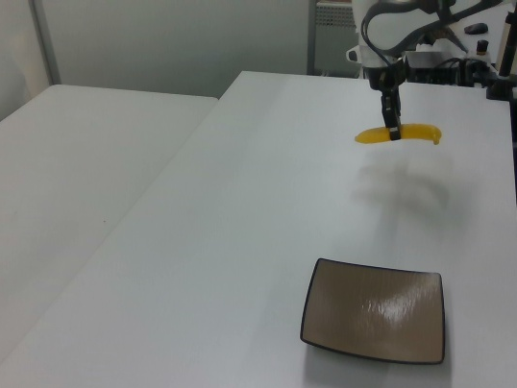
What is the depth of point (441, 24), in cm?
100.9
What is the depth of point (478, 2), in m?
0.957
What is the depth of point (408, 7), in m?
1.024
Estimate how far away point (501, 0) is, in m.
0.946
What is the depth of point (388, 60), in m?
1.205
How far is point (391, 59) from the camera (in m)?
1.204
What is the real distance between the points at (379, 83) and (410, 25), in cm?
21.5
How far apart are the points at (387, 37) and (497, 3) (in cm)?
18.4
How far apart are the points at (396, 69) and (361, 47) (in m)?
0.086
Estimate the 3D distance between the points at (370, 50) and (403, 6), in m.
0.175
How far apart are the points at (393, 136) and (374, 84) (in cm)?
13.0
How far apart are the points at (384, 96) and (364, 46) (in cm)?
11.7
